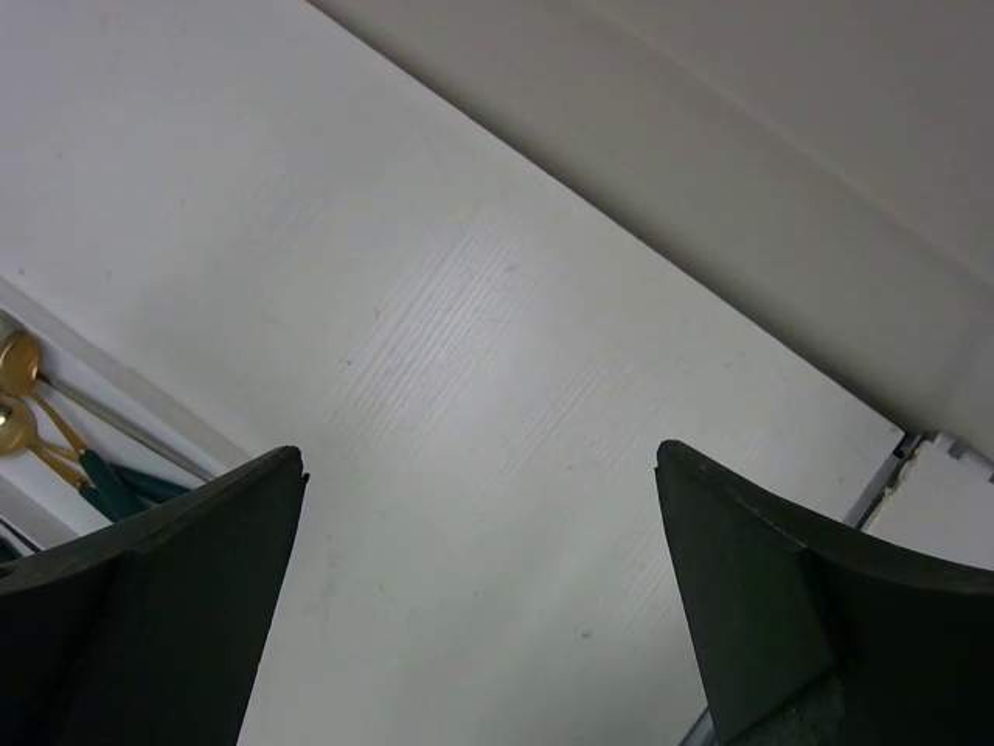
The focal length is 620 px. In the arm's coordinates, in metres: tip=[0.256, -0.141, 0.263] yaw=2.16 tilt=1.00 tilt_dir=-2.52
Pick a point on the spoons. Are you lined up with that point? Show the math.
Spoons: pixel (19, 364)
Going straight down, the gripper lands at: (515, 453)
Gap right in the picture ≈ -0.317 m
Gap up in the picture ≈ 0.059 m
Picture right, in the arm's axes = (cos(yaw), sin(yaw)) = (cos(2.16), sin(2.16)) = (-0.556, 0.831)
Picture up, in the arm's axes = (-sin(yaw), cos(yaw)) = (-0.831, -0.556)
Move = gap right * picture right + gap up * picture up = -0.317 * (-0.556, 0.831) + 0.059 * (-0.831, -0.556) = (0.127, -0.296) m
Target = tip + move = (0.256, -0.141) + (0.127, -0.296) = (0.383, -0.437) m
Distance to move = sqrt(0.127^2 + (-0.296)^2) = 0.322 m
Lined up (within 0.02 m)? 0.322 >= 0.02, so no
